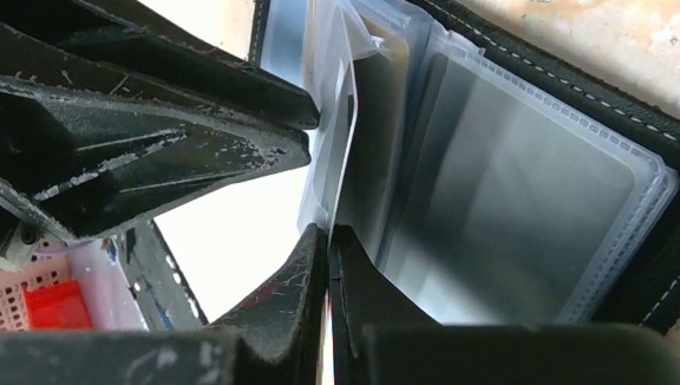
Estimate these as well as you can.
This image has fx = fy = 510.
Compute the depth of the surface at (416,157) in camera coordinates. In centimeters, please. It's about 13.6 cm away.
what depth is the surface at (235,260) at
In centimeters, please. Roughly 28.2 cm from the viewpoint.
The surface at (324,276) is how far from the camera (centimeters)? The surface at (324,276) sits about 11.3 cm away.
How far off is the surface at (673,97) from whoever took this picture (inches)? The camera is 3.5 in from the surface at (673,97).
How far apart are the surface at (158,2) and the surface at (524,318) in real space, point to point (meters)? Around 0.278 m, point to point.
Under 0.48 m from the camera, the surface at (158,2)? Yep.
